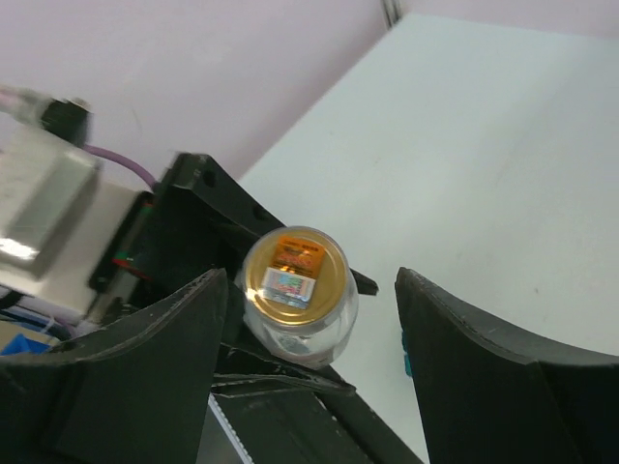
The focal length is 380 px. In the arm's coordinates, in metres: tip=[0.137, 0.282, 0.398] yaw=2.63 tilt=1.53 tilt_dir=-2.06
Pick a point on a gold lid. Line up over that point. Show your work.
Gold lid: pixel (330, 285)
Spot straight below the gripper: (310, 277)
Offset right in the image ≈ 0.009 m
Offset up in the image ≈ -0.005 m
Image right, in the arm's axes = (cos(yaw), sin(yaw)) = (cos(2.63), sin(2.63)) = (-0.872, 0.490)
Image up, in the arm's axes = (-sin(yaw), cos(yaw)) = (-0.490, -0.872)
Move = offset right × image right + offset up × image up = 0.009 × (-0.872, 0.490) + (-0.005) × (-0.490, -0.872) = (-0.005, 0.009) m
New position = tip + move = (0.137, 0.282) + (-0.005, 0.009) = (0.132, 0.291) m
Length of the move = √((-0.005)² + 0.009²) = 0.010 m
Lined up before moving (within 0.02 m)? 0.010 < 0.02, so yes
